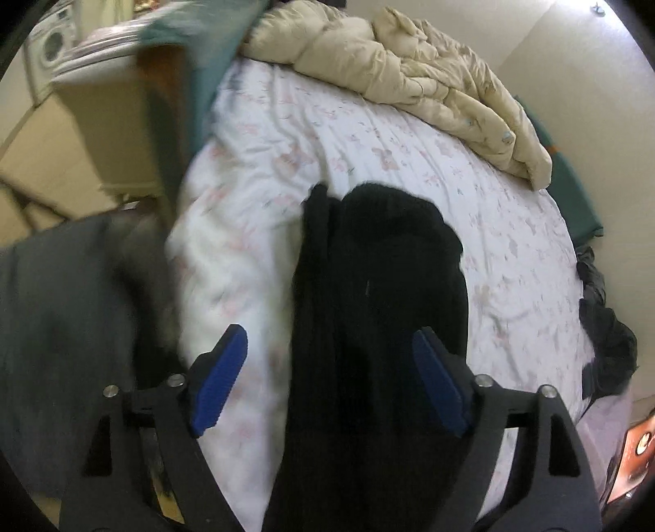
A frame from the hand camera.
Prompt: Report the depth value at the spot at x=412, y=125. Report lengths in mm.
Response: It's about 585 mm away.

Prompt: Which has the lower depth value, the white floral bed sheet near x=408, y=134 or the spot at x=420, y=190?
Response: It's the spot at x=420, y=190.

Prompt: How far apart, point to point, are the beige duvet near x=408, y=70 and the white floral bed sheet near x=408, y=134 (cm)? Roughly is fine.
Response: Looks like 24 cm.

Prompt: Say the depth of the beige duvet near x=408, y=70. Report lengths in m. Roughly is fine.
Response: Close to 0.55 m.

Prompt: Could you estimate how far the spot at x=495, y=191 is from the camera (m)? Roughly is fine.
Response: Approximately 0.60 m.

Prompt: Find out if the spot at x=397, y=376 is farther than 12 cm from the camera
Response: yes

